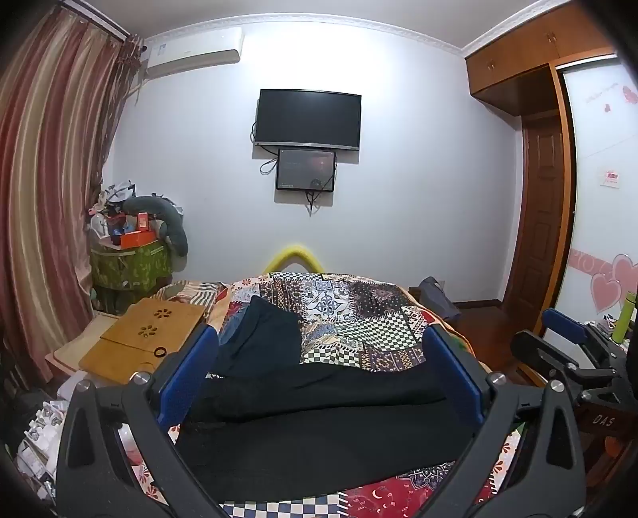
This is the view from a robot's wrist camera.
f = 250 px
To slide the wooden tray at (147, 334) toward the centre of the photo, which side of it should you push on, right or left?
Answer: left
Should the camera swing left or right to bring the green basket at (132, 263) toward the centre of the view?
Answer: left
